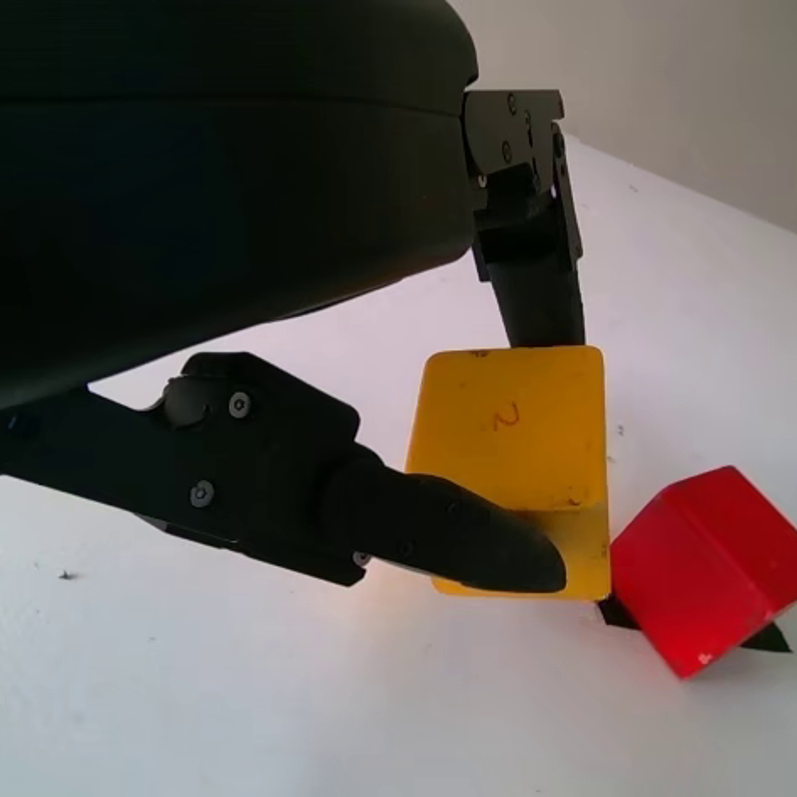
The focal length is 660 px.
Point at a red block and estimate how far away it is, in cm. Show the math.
Location: (711, 563)
Edge pixels: (634, 617), (778, 510)
Span in the image = √((778 - 634)² + (617 - 510)²) = 179 px
True span ≈ 6.1 cm
Depth = focal length · true span / span in the image = 660 · 6.1 / 179 = 22.5 cm
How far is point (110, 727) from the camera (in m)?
0.159
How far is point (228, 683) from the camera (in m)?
0.175
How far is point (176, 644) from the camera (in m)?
0.178
